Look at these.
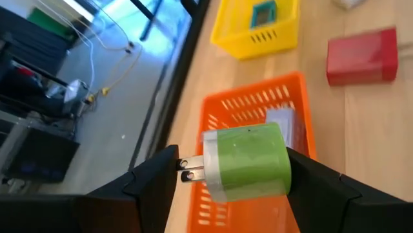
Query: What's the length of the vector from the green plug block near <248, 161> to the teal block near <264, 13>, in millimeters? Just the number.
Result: 301
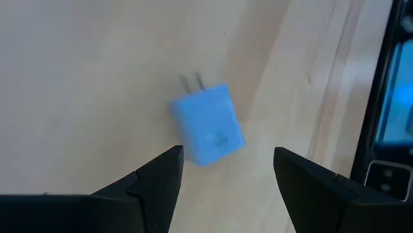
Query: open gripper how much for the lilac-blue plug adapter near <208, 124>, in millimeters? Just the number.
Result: 50
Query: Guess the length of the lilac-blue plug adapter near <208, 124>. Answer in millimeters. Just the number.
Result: 75
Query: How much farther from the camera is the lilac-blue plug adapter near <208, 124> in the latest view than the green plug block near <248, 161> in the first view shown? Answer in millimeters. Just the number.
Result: 79
